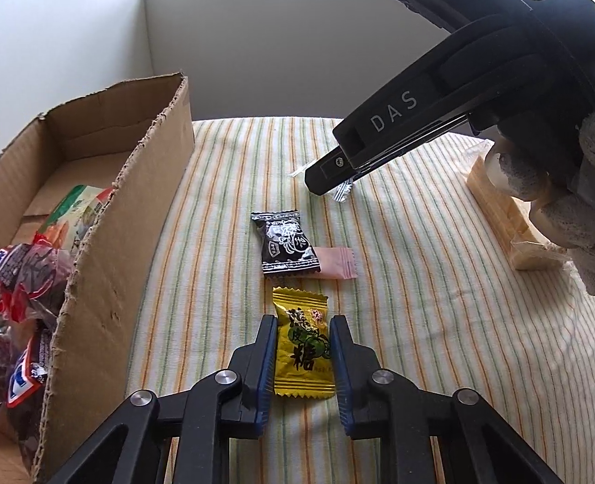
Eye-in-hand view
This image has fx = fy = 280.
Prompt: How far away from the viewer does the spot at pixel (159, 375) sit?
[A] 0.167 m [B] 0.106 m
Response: B

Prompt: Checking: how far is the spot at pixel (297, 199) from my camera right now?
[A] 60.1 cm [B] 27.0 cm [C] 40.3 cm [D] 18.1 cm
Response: D

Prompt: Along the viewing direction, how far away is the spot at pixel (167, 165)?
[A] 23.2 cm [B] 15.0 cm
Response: B

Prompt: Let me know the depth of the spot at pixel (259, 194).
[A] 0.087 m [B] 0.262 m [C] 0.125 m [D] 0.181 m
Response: D

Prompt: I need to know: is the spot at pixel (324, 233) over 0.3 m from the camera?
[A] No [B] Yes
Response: A

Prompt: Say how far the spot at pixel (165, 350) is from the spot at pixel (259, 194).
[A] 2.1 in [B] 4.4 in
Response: B

